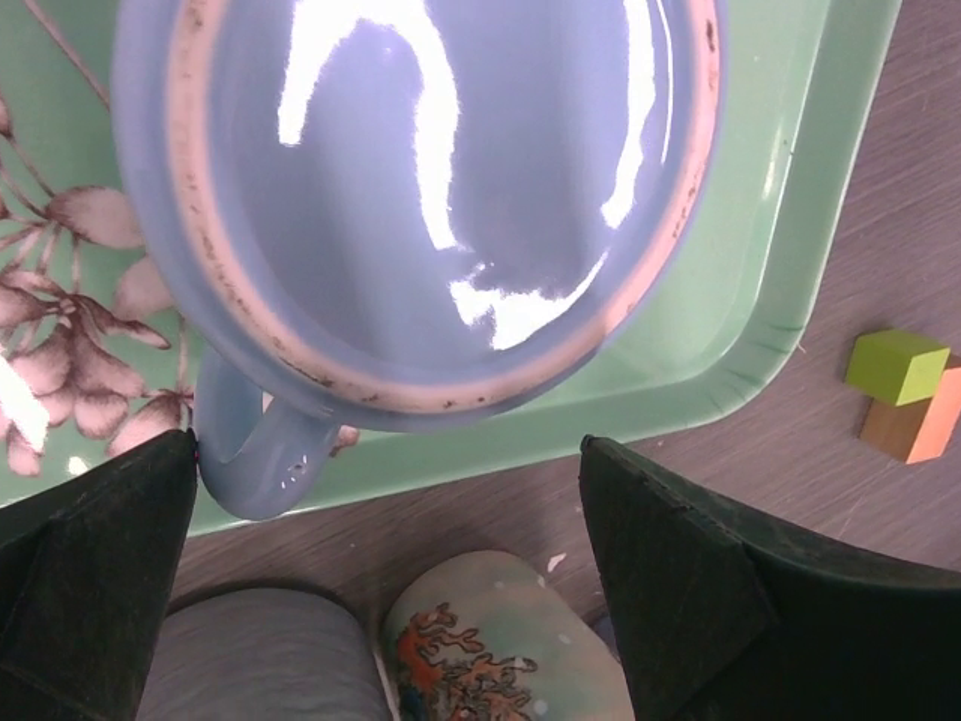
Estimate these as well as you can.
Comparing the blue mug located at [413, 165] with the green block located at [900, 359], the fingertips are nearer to the blue mug.
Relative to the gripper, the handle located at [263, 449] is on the left.
